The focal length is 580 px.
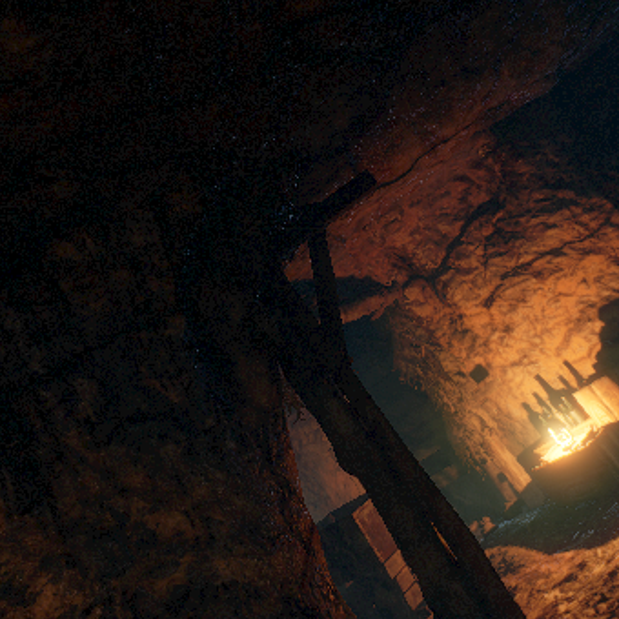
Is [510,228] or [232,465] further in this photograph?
[510,228]

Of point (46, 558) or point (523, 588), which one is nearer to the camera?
point (46, 558)

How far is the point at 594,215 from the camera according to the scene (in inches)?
319

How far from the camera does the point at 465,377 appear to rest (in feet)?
31.9

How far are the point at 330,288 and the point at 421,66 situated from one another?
7.26 ft

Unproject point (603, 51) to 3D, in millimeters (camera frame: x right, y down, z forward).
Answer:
(4024, -3550, 7725)

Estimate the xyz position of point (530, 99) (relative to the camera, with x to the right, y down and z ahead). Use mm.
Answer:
(3065, -2942, 7873)

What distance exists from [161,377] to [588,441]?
585 centimetres

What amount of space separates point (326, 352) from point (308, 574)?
5.75 ft

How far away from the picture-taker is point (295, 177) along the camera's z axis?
5.24m

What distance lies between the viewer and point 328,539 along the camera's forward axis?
27.3 ft

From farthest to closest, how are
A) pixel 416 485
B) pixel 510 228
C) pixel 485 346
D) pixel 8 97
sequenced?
pixel 485 346
pixel 510 228
pixel 416 485
pixel 8 97

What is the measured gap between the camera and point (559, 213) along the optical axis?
8.29 m

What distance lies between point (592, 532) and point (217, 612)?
491 centimetres

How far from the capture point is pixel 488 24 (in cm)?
503

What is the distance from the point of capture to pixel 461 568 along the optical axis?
5.00 metres

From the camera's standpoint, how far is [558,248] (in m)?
8.54

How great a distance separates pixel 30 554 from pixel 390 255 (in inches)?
279

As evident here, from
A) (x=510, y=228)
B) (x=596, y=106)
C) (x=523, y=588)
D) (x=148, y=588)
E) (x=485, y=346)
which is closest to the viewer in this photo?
(x=148, y=588)

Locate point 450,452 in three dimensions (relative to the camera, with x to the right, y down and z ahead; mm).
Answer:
(2464, 2433, 10671)

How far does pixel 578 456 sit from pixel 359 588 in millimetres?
3462

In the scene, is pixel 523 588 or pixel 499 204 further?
pixel 499 204

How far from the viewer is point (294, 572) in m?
4.67
